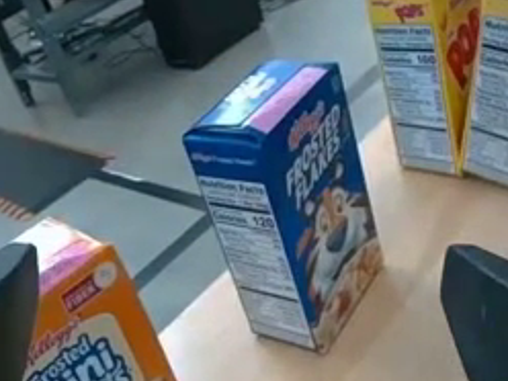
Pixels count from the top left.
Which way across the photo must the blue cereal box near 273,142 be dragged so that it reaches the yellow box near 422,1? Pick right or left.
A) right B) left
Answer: A
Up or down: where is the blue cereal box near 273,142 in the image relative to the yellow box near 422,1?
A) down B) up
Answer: A
